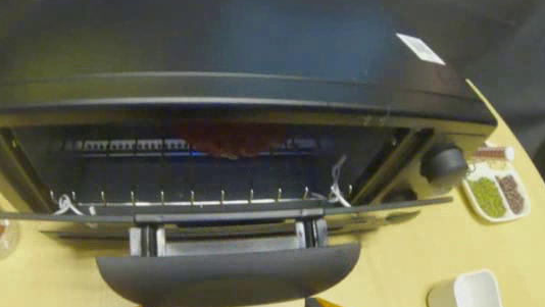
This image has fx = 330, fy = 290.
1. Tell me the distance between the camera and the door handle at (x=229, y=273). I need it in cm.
approx. 11.3cm
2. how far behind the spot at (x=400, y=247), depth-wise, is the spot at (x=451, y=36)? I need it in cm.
approx. 32.0cm
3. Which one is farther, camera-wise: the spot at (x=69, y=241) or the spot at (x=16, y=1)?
the spot at (x=16, y=1)
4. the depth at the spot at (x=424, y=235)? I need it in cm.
approx. 33.3cm
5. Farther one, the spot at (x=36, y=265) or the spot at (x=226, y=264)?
the spot at (x=36, y=265)
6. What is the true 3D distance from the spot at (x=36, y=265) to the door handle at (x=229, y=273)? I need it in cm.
approx. 22.5cm
